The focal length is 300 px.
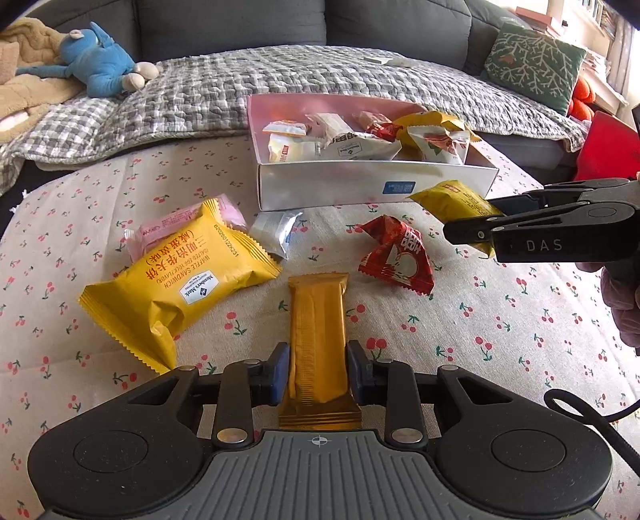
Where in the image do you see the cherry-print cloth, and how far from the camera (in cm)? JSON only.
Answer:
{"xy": [520, 320], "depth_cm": 19.1}

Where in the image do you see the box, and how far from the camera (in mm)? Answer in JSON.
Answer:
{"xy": [360, 184], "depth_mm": 248}

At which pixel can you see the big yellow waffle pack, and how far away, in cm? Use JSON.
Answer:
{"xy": [176, 288], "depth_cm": 14.8}

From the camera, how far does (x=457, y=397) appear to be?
7.3 cm

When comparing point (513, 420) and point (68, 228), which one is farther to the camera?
point (68, 228)

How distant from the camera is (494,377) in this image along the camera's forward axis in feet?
0.527

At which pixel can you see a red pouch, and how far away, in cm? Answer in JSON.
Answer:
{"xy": [400, 254], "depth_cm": 19.0}

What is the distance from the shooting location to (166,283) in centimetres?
14.6

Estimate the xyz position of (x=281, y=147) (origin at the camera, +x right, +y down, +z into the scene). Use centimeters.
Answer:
(-4.2, -13.7, 29.6)

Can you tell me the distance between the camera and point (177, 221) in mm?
203

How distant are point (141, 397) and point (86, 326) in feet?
0.490

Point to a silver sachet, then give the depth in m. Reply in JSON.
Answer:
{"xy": [274, 232], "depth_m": 0.218}

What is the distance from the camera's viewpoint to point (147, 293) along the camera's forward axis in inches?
5.43

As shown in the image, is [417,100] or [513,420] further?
[417,100]

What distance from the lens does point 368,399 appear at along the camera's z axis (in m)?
0.099

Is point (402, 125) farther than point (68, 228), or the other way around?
point (402, 125)

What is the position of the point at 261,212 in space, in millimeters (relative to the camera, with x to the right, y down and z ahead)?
(-49, -54, 241)

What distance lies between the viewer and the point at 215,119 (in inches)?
13.53

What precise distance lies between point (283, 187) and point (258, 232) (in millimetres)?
45

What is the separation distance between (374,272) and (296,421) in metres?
0.110

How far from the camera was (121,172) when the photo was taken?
296mm

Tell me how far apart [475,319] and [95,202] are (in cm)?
38.1

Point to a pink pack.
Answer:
(176, 224)
